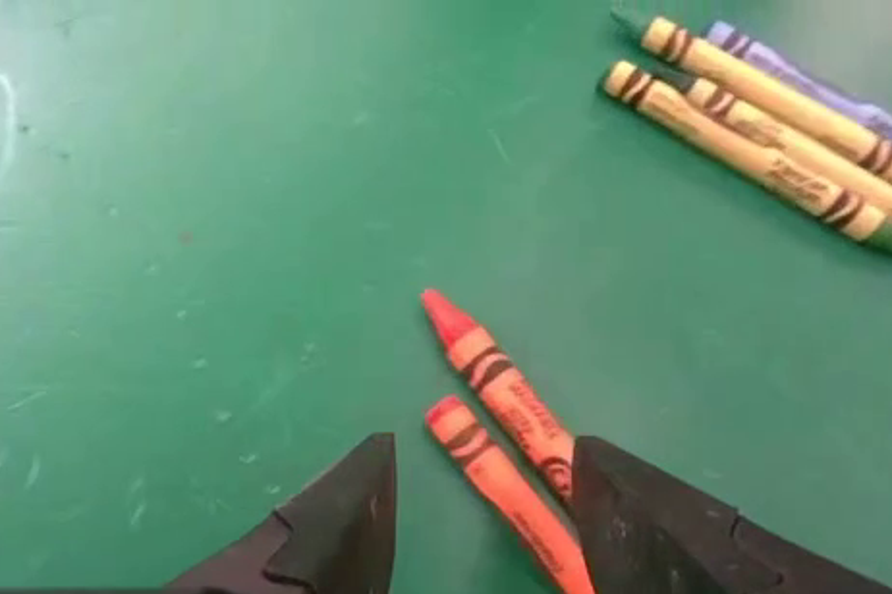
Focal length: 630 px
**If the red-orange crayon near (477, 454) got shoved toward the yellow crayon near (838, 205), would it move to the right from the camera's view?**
yes

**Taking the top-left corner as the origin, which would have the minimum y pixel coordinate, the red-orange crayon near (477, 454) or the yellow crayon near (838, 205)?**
the yellow crayon

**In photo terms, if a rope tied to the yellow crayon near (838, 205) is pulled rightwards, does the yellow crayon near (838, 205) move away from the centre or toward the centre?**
away from the centre

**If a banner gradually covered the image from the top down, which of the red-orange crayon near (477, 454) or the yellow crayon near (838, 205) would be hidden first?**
the yellow crayon

